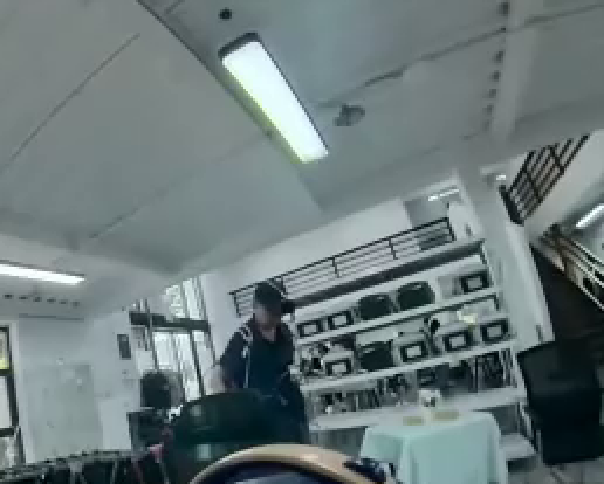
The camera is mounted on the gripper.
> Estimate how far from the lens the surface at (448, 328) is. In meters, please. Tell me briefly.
Around 3.07 m.
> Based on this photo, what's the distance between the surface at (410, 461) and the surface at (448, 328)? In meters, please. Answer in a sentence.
It comes to 1.43 m.
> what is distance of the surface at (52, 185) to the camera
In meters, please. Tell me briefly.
Roughly 2.22 m.
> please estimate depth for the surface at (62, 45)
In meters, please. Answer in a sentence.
Its depth is about 1.45 m.
